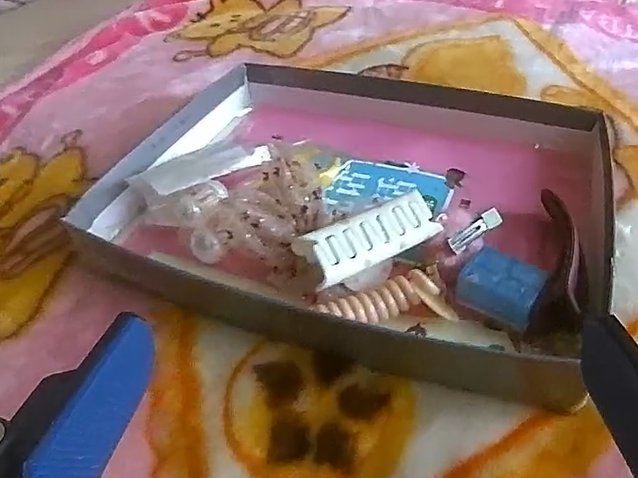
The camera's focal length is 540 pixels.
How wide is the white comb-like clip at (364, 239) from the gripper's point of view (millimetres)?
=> approximately 27 millimetres
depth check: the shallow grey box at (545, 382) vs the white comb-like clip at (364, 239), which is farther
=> the white comb-like clip
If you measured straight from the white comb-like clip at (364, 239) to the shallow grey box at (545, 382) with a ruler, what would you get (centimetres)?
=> approximately 10.9 centimetres
